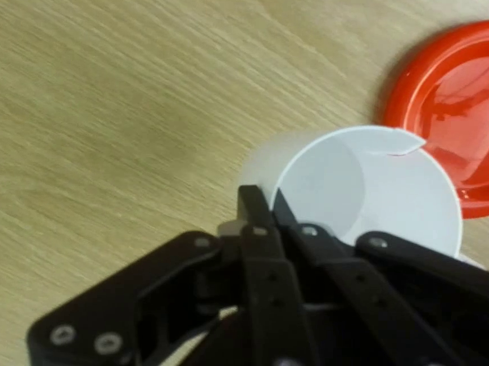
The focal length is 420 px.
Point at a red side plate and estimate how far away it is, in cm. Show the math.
Position in the image: (468, 98)
Opposite edges: (467, 25), (467, 217)
Apparent size = 217 - 25 = 192 px
Real size ≈ 13.2 cm
Depth = focal length × real size / apparent size = 420 × 13.2 / 192 = 28.9 cm
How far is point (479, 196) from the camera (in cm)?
29.5
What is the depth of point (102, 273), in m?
0.307
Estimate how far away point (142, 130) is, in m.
0.279
